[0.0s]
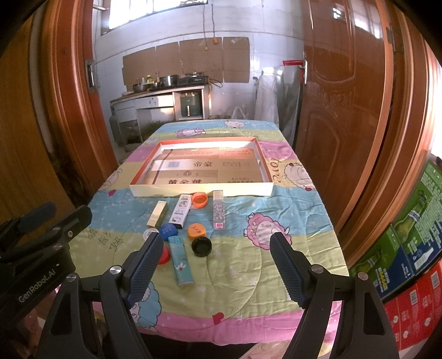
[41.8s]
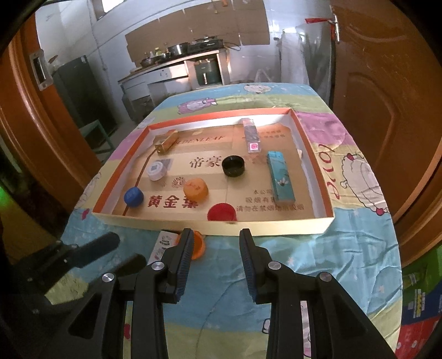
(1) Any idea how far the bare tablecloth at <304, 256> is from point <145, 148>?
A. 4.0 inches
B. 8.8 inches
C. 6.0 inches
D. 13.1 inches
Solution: D
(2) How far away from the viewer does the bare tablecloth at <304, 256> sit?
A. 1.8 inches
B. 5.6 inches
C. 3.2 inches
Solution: B
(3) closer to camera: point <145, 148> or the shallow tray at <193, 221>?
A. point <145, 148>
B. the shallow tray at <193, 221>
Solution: B
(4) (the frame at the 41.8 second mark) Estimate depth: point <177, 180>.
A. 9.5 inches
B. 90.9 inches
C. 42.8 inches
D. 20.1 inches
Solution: A
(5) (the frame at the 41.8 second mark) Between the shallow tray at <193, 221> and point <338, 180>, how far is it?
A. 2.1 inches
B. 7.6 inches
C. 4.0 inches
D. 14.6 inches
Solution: B
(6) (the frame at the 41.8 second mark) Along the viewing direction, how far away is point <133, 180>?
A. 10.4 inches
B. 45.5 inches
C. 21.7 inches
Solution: A
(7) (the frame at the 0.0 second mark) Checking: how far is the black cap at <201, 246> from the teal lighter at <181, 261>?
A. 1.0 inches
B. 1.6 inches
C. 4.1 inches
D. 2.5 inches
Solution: B
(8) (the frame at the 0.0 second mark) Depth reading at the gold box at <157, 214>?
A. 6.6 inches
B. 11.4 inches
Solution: B
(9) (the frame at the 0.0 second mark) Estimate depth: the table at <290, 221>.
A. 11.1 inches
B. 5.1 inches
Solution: A
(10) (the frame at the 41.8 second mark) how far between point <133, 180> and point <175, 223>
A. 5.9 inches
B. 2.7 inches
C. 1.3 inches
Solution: A
